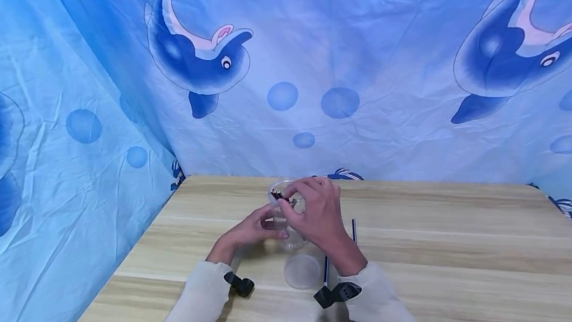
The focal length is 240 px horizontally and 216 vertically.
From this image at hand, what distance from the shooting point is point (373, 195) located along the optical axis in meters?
0.645

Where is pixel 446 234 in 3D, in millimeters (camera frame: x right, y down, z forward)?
(358, 181, 525)

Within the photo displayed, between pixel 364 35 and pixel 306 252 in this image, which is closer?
pixel 364 35

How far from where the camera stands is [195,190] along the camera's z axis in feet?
2.419

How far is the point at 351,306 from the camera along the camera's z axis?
1.102 ft

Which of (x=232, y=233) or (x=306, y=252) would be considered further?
(x=306, y=252)

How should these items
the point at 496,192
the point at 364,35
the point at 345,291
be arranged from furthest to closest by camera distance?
the point at 496,192 → the point at 364,35 → the point at 345,291

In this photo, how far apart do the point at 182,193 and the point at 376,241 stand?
21.82 inches

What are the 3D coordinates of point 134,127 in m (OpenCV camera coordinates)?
(-0.368, -0.090, 0.614)

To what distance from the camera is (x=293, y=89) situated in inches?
22.21

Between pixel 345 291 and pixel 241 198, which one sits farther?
pixel 241 198

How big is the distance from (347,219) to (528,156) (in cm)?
46.9

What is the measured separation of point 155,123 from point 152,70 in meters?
0.200

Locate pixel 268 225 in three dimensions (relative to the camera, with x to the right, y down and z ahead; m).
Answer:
(-0.040, 0.164, 0.555)

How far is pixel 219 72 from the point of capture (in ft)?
1.812

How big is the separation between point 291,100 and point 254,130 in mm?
136

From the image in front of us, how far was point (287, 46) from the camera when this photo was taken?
0.501 metres

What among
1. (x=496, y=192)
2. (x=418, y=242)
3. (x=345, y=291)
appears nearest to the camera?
(x=345, y=291)

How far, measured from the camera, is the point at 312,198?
1.223 feet

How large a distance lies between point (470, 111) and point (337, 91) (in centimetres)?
29.5

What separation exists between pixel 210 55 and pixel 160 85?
16.6cm

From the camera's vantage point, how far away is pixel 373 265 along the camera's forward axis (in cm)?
35.0

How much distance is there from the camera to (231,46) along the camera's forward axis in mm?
513
